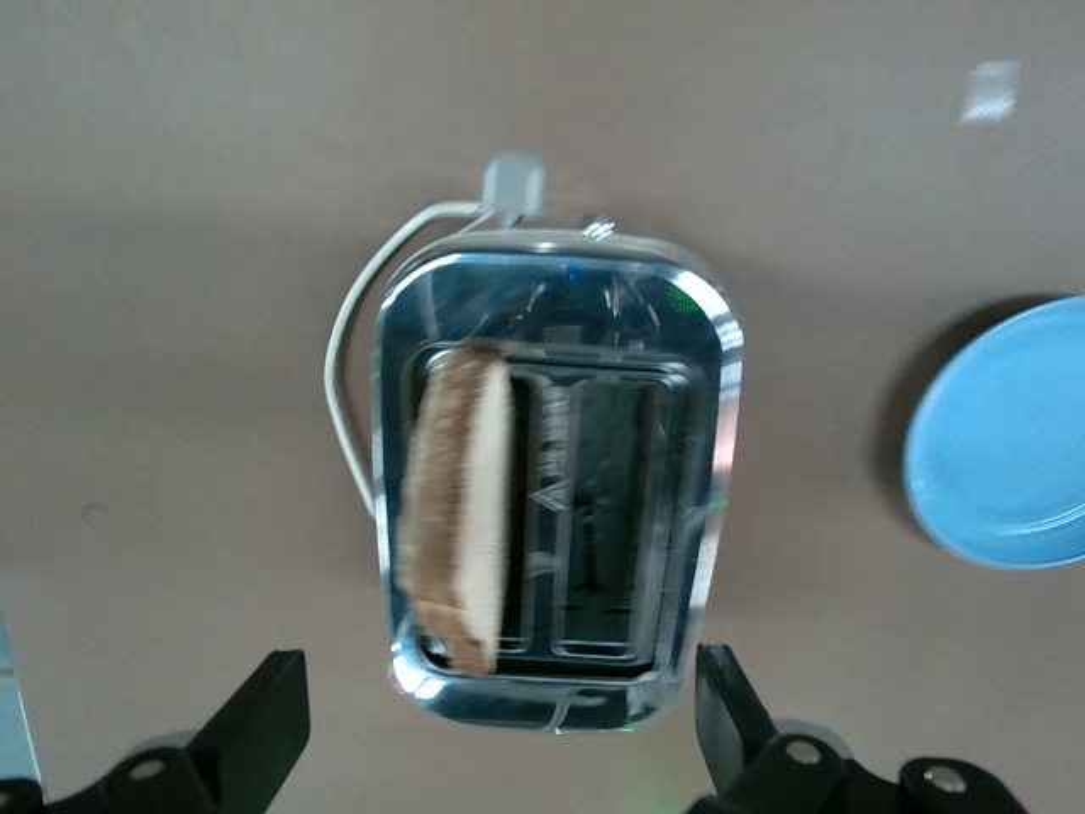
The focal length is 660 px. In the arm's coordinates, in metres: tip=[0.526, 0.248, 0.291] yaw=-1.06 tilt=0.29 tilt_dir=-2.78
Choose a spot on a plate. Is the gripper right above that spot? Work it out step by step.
Plate: pixel (995, 433)
Going straight down, the gripper lands at: (535, 453)
Error right in the picture ≈ 0.309 m
Error up in the picture ≈ -0.066 m, ignoring height (the point only appears above the landing spot because of the viewpoint)
Picture right, in the arm's axes = (cos(yaw), sin(yaw)) = (cos(-1.06), sin(-1.06)) = (0.489, -0.872)
Picture up, in the arm's axes = (-sin(yaw), cos(yaw)) = (0.872, 0.489)
Move = error right × picture right + error up × picture up = 0.309 × (0.489, -0.872) + (-0.066) × (0.872, 0.489) = (0.094, -0.302) m
Goal = tip + move = (0.526, 0.248) + (0.094, -0.302) = (0.620, -0.054) m
Length of the move = √(0.094² + (-0.302)²) = 0.316 m
Lined up (within 0.02 m)? 0.316 ≥ 0.02, so no
